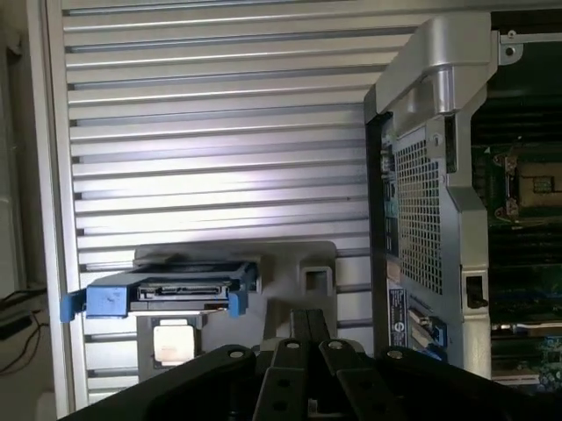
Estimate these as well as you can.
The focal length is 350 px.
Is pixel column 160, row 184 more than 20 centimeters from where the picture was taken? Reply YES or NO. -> YES
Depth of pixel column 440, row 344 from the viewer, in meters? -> 0.234 meters
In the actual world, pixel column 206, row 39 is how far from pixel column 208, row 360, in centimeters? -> 36.5 centimeters
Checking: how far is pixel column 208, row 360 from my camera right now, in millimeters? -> 97 millimeters
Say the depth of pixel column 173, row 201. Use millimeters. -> 376 millimeters
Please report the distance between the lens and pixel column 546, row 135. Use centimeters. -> 35.3 centimeters
